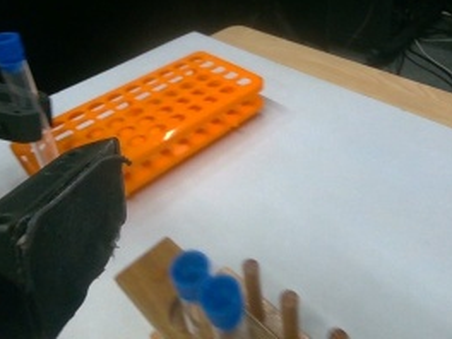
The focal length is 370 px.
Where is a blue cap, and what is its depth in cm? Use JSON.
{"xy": [223, 300], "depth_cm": 13.9}
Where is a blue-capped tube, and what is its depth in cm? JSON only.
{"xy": [4, 43], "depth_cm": 21.5}
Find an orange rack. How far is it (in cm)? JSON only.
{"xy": [175, 110], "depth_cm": 38.2}
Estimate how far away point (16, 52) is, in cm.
22.1
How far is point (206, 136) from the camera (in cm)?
39.0
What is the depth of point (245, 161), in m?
0.382
